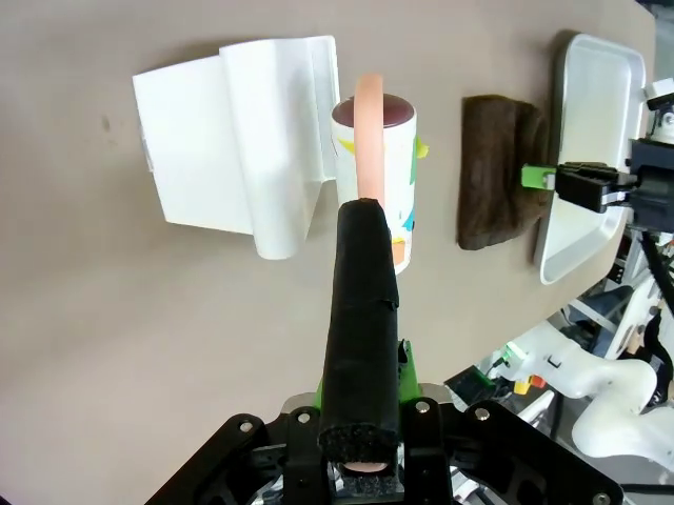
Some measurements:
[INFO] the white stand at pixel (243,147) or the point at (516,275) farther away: The point at (516,275).
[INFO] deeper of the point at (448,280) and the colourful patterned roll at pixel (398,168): The point at (448,280).
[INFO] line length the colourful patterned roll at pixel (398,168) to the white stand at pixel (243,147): 73 mm.
